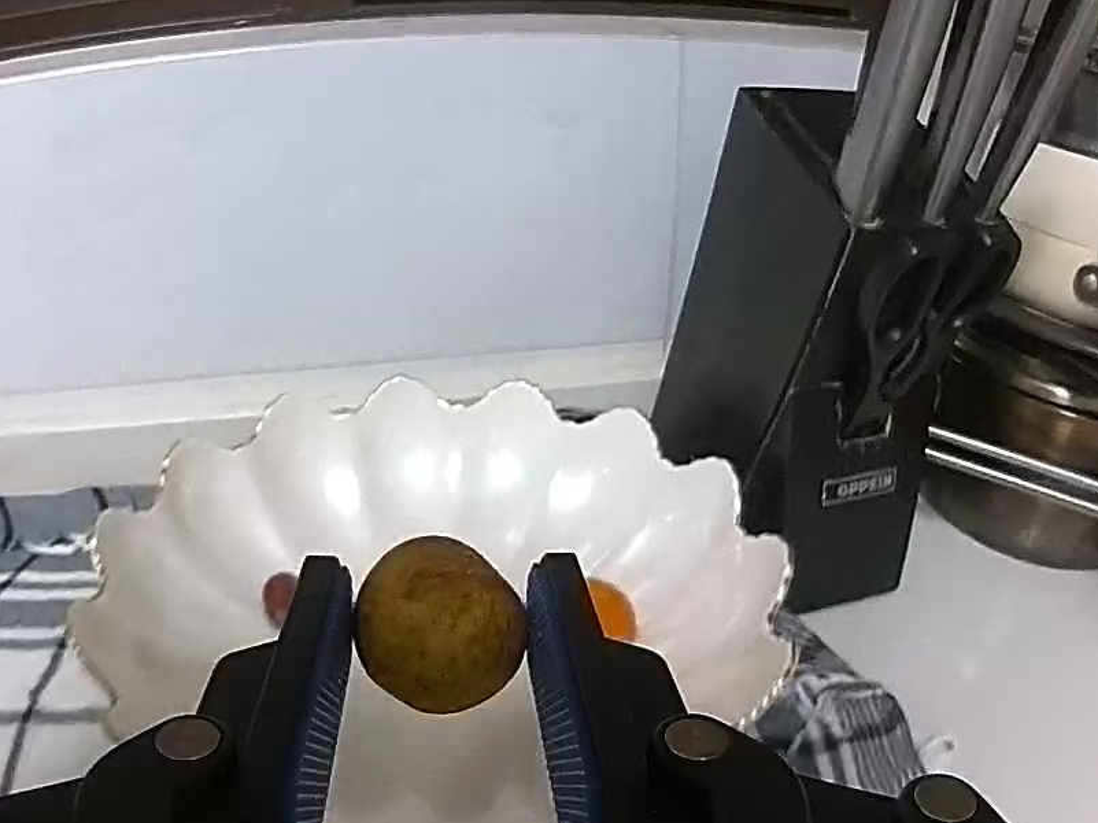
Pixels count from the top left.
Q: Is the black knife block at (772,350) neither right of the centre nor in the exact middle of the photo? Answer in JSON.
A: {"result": "no"}
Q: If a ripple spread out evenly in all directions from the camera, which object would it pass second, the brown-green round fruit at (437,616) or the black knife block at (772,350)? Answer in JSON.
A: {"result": "the black knife block"}
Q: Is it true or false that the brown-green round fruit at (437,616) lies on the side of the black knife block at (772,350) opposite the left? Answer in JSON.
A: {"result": "false"}
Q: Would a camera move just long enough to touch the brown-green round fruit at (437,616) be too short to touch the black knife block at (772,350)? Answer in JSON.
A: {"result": "yes"}
